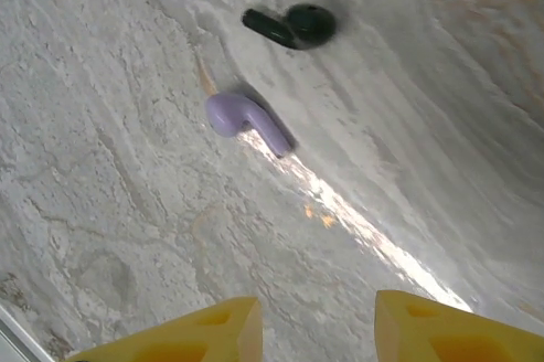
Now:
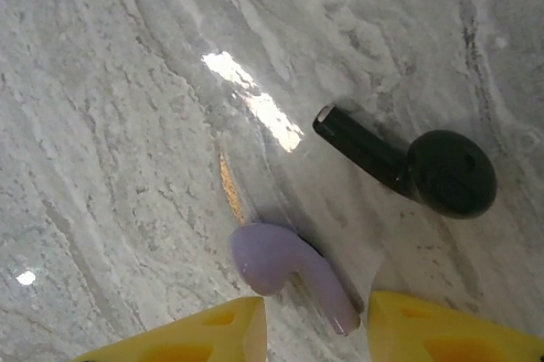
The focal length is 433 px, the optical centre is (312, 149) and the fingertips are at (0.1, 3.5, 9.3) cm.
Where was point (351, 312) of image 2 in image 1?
[286, 145]
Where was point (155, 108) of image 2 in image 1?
[159, 42]
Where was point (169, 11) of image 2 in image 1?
out of view
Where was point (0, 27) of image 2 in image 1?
[70, 17]
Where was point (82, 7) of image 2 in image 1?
out of view
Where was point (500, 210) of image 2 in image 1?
[351, 49]
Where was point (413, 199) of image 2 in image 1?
[300, 48]
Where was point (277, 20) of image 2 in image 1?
out of view
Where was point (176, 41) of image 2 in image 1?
out of view
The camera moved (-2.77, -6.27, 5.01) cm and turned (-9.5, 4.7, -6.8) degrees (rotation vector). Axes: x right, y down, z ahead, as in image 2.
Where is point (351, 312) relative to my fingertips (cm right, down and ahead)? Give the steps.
Same point in image 1: (286, 145)
Lens distortion: small
With the camera's turn undone = (286, 145) rotated by (9.5, -4.7, 6.8) degrees = (254, 67)
Shift in y = 67 - 312 = -245 px
Pixels from centre = 67 - 149 = -82 px
Depth = (focal length · move down - pixels from centre · move ahead) / shift = (433 · (-6.27) - (-82) · 5.01) / (-245) = (-2714.91 - (-410.82)) / (-245) = -2304.09 / (-245) = 9.4 cm
Right of the camera = (x - centre x) · depth / focal length = (351 - 312) · 9.4 / 433 = 0.8 cm
Down from the camera = (y - centre y) · depth / focal length = (312 - 149) · 9.4 / 433 = 3.5 cm
Offset = (right, down, depth) - fingertips = (0.8, 3.5, 9.4) - (0.1, 3.5, 9.3) = (0.7, 0.0, 0.1) cm
Would closing now pinch that exact spot? yes
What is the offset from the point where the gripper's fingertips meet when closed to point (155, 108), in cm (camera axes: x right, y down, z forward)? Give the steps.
Same point in image 1: (159, 42)
Lens distortion: small
With the camera's turn undone = (159, 42) rotated by (9.5, -4.7, 6.8) degrees = (126, -65)
Shift in y = -65 - 108 = -173 px
Pixels from centre = -65 - 149 = -214 px
Depth = (focal length · move down - pixels from centre · move ahead) / shift = (433 · (-6.27) - (-214) · 5.01) / (-173) = (-2714.91 - (-1072.14)) / (-173) = -1642.77 / (-173) = 9.5 cm
Right of the camera = (x - centre x) · depth / focal length = (155 - 312) · 9.5 / 433 = -3.4 cm
Down from the camera = (y - centre y) · depth / focal length = (108 - 149) · 9.5 / 433 = -0.9 cm
Offset = (right, down, depth) - fingertips = (-3.4, -0.9, 9.5) - (0.1, 3.5, 9.3) = (-3.5, -4.4, 0.2) cm
Would closing now pinch that exact spot? no
